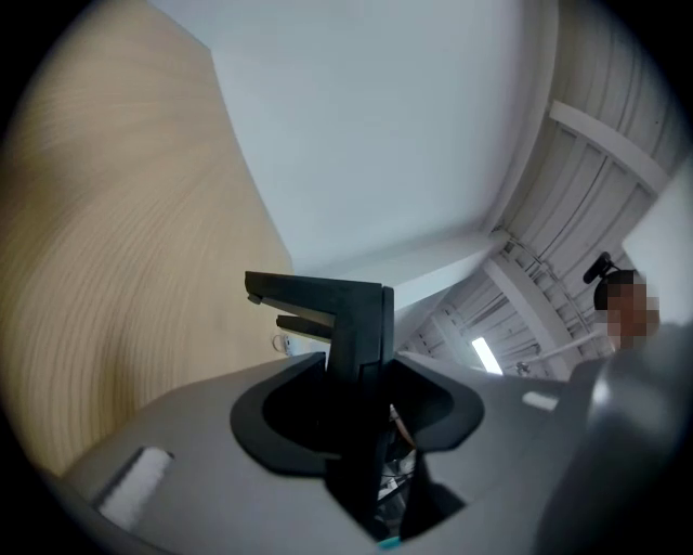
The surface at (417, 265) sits 120 cm from the camera.
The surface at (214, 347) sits 15 cm from the camera.
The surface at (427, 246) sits 131 cm from the camera.
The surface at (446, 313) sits 294 cm from the camera.
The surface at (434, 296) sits 249 cm from the camera.
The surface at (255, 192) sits 51 cm from the camera.
